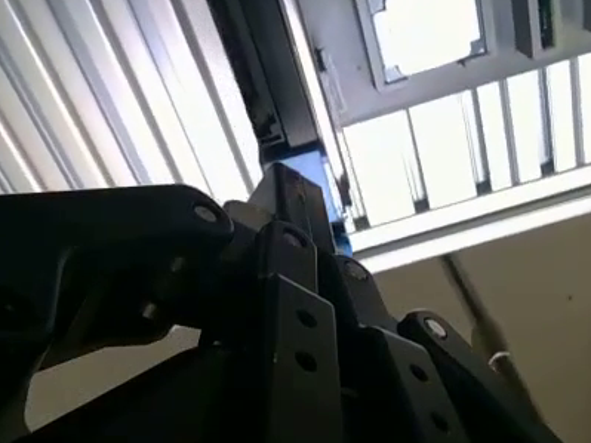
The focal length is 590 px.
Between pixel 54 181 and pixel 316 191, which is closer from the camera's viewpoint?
pixel 316 191

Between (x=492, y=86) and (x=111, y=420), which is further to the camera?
(x=492, y=86)

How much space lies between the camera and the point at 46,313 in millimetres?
70

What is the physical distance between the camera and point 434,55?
0.30 meters

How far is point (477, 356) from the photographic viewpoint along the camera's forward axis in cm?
11.4

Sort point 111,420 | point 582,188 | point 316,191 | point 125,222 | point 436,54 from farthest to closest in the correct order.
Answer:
1. point 582,188
2. point 436,54
3. point 316,191
4. point 125,222
5. point 111,420

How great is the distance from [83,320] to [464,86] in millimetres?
276

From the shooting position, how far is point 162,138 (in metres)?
0.34

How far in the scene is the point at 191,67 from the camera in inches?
12.51

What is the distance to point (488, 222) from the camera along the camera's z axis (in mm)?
378

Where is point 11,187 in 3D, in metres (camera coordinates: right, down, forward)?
(-0.174, -0.021, 0.351)

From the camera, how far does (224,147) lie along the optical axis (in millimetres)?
344

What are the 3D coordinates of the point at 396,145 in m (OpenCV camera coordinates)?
(0.059, -0.045, 0.349)

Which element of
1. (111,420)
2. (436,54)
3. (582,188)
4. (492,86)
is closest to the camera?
(111,420)

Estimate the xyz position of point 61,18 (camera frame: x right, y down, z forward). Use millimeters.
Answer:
(-122, -106, 299)

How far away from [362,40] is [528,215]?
0.16 m

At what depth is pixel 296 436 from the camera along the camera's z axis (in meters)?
0.07

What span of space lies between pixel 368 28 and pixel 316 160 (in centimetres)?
14.4

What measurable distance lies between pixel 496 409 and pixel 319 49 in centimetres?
24.0

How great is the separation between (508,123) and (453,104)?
0.123 feet

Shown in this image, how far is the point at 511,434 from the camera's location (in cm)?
9.4

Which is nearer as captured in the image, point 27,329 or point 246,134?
point 27,329

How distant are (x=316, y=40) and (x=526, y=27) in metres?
0.10
